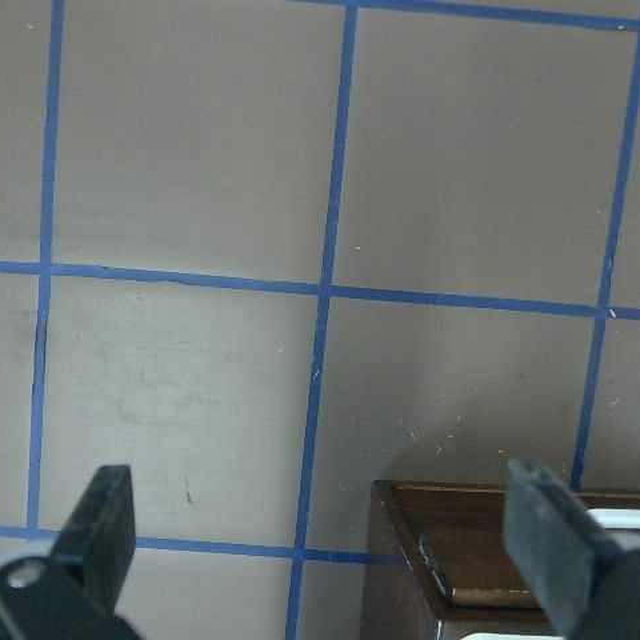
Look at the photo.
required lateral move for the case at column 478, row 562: right
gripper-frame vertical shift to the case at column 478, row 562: down 16.6 cm
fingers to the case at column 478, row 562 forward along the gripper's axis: 21.7 cm
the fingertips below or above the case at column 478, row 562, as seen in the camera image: above
